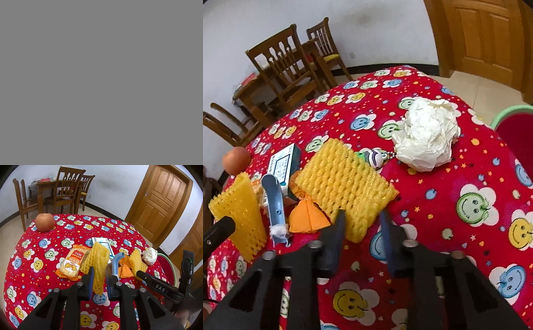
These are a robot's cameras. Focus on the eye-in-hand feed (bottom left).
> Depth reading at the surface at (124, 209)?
roughly 1.471 m
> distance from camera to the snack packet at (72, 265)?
roughly 0.151 m
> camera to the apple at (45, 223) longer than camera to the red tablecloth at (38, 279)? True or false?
true
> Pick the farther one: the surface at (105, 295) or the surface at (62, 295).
the surface at (105, 295)
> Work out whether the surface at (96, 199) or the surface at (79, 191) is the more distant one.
the surface at (96, 199)
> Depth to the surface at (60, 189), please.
roughly 1.439 m
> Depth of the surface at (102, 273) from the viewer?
roughly 0.119 m
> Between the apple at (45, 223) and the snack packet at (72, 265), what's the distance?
roughly 0.174 m
